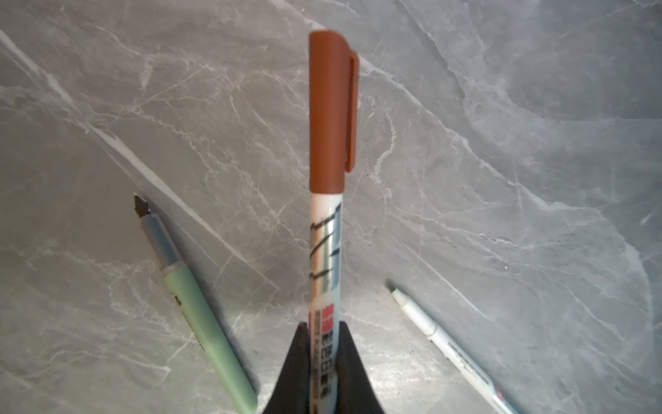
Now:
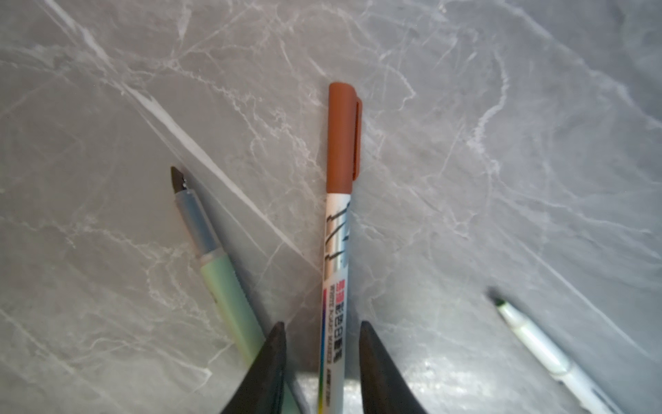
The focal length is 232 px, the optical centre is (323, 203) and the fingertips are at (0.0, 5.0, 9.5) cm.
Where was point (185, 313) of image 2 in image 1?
[146, 320]
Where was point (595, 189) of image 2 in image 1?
[452, 208]
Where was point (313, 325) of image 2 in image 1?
[258, 319]
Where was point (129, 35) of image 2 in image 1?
[94, 82]
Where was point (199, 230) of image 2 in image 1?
[162, 246]
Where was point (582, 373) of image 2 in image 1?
[443, 333]
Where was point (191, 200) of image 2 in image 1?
[154, 222]
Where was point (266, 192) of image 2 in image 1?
[218, 214]
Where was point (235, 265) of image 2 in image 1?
[194, 274]
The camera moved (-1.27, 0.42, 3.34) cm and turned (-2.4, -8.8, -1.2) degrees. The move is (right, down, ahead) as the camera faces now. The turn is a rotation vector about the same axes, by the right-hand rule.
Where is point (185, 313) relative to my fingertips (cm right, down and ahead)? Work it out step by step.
In image 1: (146, 320)
Lens distortion: small, but non-square pixels can throw off triangulation
Depth ~ 10.6 cm
Right of the camera ~ -6.3 cm
Down from the camera ~ 4.7 cm
From the fingertips = (right, down, depth) - fingertips = (-6.3, 4.7, 10.6) - (0.0, 5.0, 9.5) = (-6.3, -0.3, 1.1) cm
Is that point where the fingertips would close? no
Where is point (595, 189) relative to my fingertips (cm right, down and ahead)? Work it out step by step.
In image 1: (452, 208)
Lens distortion: small
Corrected for the turn = (452, 208) rotated by (2.4, 8.8, 1.2) degrees = (503, 202)
Shift in x = 503 - 595 = -92 px
Pixels from centre = 503 - 323 = 180 px
Depth = (focal length * move right - pixels from centre * move ahead) / shift = (232 * (-1.27) - 180 * 3.34) / (-92) = (-294.64 - 601.2) / (-92) = -895.84 / (-92) = 9.7 cm
Right of the camera = (x - centre x) * depth / focal length = (595 - 323) * 9.7 / 232 = 11.4 cm
Down from the camera = (y - centre y) * depth / focal length = (189 - 203) * 9.7 / 232 = -0.6 cm
From the fingertips = (right, down, depth) - fingertips = (11.4, -0.6, 9.7) - (0.0, 5.0, 9.5) = (11.4, -5.6, 0.2) cm
Is that point where the fingertips would close? no
